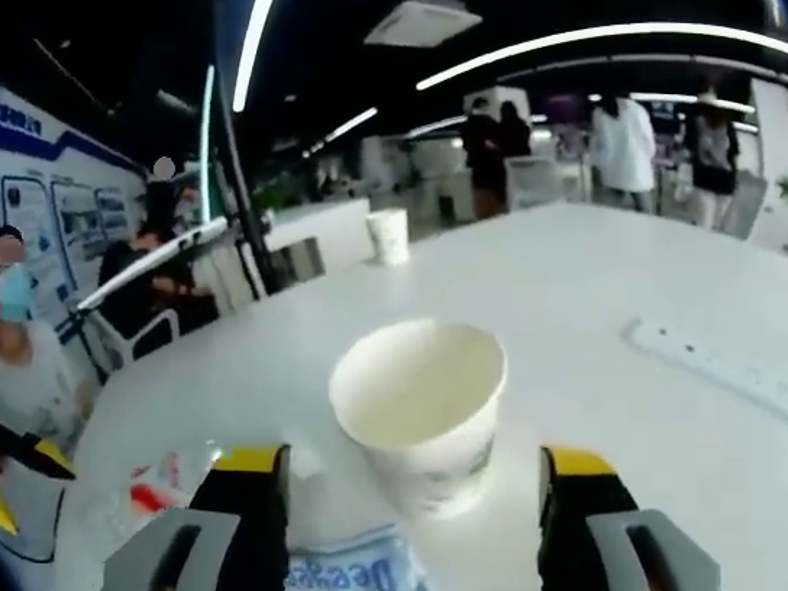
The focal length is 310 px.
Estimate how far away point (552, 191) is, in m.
2.14
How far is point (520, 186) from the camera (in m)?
2.33
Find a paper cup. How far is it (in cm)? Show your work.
Location: (387, 225)
Edges: (372, 237), (408, 236)
Span in the image = √((408 - 372)² + (237 - 236)²) = 36 px
Actual span ≈ 5.9 cm
Distance from the camera = focal length · actual span / span in the image = 310 · 5.9 / 36 = 50.8 cm
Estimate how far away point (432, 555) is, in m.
0.11
